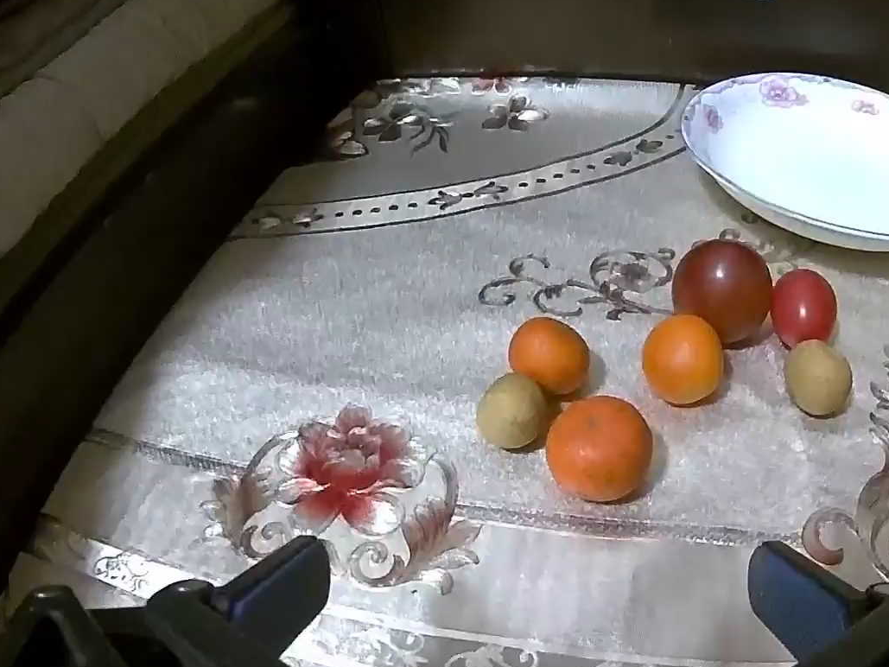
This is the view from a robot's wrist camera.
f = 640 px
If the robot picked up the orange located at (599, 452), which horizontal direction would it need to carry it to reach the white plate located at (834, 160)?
right
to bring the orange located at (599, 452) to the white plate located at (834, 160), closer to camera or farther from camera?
farther
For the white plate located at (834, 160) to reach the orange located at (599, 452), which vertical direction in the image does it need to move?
down
